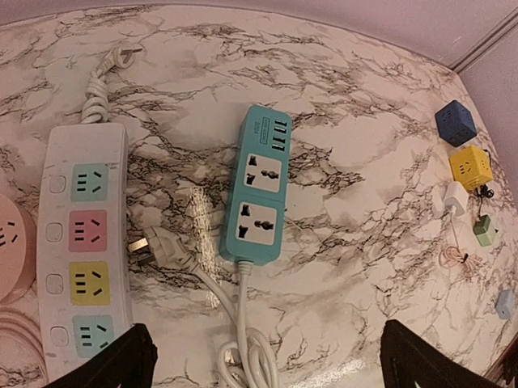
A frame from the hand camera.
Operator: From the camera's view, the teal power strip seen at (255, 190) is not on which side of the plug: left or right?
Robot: left
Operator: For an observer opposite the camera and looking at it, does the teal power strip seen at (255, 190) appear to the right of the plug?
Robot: no
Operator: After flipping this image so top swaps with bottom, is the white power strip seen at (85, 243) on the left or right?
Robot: left
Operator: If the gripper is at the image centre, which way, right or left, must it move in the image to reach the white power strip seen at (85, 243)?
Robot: left
